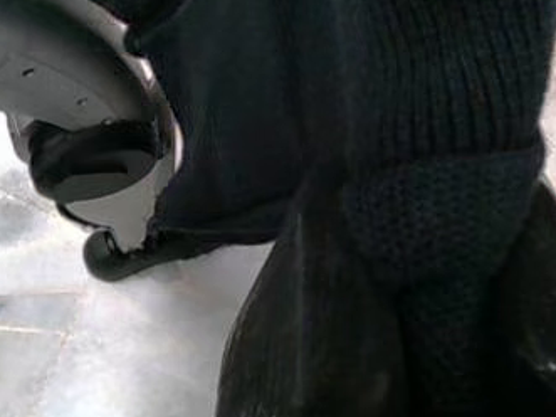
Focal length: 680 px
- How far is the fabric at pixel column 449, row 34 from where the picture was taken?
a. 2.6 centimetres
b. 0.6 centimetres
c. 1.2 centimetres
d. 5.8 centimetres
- d
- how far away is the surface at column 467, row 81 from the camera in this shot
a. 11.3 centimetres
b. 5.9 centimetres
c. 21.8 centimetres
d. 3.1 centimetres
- b
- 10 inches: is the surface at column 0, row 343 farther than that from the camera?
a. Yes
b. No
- a
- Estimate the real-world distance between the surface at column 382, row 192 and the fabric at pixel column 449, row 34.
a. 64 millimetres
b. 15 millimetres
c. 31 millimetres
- b
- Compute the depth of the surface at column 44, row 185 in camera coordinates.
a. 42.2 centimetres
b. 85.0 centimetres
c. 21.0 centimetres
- a
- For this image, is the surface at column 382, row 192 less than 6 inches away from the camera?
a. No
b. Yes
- b
